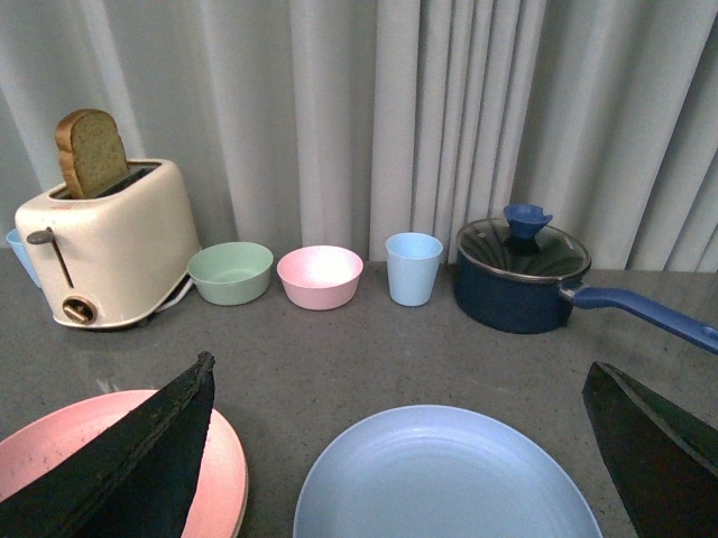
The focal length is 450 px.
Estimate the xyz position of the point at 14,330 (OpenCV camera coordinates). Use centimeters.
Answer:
(-42.9, 6.9, 55.0)

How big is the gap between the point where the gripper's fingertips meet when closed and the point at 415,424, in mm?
334

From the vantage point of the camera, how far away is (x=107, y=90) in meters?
0.598

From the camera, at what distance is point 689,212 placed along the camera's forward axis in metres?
0.643

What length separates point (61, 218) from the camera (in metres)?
0.469

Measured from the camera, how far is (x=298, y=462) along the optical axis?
1.292ft

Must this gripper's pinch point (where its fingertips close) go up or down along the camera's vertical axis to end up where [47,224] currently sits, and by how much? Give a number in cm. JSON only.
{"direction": "up", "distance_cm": 7.5}

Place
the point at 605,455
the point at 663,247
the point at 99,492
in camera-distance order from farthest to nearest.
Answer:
1. the point at 663,247
2. the point at 605,455
3. the point at 99,492

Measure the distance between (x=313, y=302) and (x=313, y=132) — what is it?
8.82 inches

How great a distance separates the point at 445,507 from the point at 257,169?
49.6cm

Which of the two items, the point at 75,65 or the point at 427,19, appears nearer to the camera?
the point at 427,19

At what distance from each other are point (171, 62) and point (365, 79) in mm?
264

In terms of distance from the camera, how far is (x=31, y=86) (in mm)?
587

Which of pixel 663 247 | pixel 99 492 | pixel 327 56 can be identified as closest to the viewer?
pixel 99 492

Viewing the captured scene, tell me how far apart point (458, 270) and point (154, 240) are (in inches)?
15.37

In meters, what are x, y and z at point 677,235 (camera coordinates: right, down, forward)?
(0.470, -0.057, 0.654)

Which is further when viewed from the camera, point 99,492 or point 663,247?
point 663,247

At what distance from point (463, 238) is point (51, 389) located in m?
0.509

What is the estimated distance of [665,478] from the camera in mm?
77

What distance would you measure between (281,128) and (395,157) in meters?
0.170

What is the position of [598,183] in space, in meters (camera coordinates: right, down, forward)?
(0.348, -0.133, 0.645)

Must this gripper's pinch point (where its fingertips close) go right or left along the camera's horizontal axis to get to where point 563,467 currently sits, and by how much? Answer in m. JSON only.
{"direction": "right", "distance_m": 0.173}

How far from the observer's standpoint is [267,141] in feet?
2.086

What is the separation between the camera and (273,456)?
39.7 cm

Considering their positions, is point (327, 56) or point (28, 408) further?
point (327, 56)

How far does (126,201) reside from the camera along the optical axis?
50.9 cm

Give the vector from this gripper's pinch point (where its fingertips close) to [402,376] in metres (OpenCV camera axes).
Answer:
(0.039, 0.088, 0.386)
